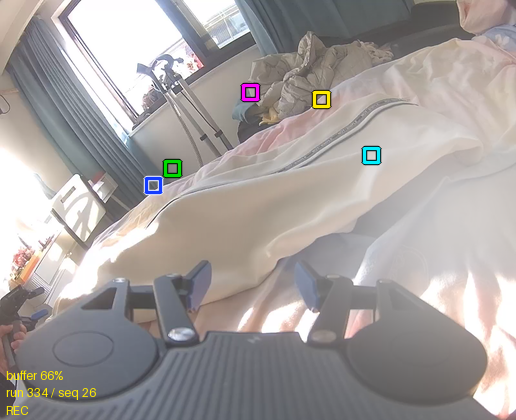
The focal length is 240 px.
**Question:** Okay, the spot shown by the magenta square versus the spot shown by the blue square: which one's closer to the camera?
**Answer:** the spot shown by the magenta square

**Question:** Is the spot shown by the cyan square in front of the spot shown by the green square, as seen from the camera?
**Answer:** yes

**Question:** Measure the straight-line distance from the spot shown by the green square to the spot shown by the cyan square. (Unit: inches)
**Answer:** 69.4 in

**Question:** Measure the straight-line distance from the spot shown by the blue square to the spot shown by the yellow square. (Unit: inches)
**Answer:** 62.7 in

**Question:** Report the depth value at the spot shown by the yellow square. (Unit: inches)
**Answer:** 20.1 in

